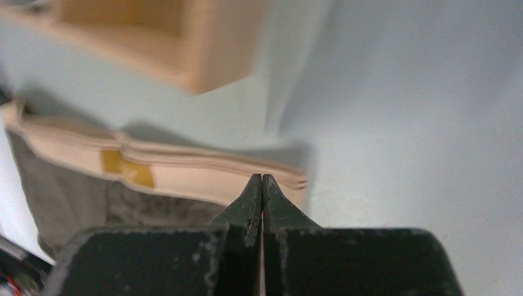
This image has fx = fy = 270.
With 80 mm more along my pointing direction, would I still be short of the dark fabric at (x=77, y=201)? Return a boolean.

False

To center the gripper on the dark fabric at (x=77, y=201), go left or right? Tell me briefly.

For alignment with the dark fabric at (x=77, y=201), the direction of travel is left.

